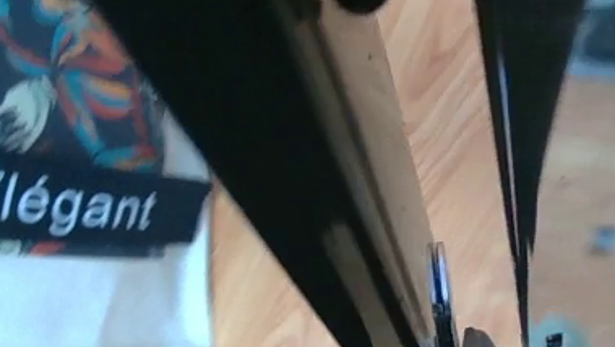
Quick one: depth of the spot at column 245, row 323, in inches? That's 14.5 inches.
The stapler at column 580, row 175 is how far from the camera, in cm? Around 7.7 centimeters.
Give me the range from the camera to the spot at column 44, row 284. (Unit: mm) The depth is 318 millimeters.
